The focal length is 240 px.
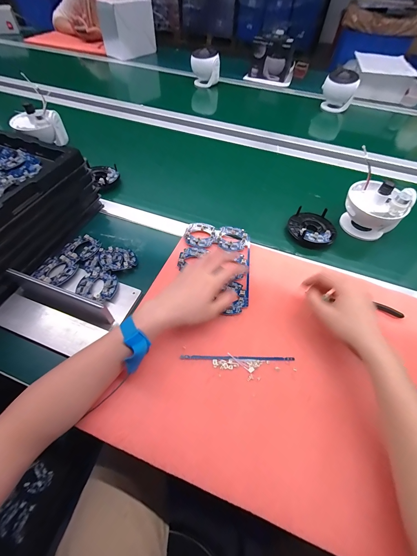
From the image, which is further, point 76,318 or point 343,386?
point 76,318

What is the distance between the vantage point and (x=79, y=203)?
1.636 ft

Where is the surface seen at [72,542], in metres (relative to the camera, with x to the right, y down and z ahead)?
(-0.220, 0.426, 0.393)

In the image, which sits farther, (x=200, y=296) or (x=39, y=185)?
(x=39, y=185)

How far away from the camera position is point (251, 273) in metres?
0.452

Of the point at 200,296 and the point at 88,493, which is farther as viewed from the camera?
the point at 88,493

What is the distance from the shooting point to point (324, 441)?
30.1cm

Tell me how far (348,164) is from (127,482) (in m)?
0.935

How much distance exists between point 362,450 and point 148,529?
1.305 feet

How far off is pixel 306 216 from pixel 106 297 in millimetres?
454

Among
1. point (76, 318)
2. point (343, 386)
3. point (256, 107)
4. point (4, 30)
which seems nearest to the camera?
point (343, 386)

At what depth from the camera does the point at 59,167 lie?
434mm

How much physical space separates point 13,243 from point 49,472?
1.788ft

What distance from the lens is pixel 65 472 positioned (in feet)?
1.899

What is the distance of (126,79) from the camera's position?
128.3 cm

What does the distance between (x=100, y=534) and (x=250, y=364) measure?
38.0 centimetres

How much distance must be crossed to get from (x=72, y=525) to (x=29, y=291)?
0.404 meters

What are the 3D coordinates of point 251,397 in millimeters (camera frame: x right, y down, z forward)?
(59, 164, 336)

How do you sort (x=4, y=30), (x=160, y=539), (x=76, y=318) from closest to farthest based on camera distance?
(x=76, y=318), (x=160, y=539), (x=4, y=30)

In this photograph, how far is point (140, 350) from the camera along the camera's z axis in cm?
30.5

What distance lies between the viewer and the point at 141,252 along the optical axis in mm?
501

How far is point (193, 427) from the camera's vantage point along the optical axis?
0.318 meters

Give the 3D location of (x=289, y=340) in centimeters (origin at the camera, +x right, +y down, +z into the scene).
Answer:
(12.5, 9.7, 37.9)
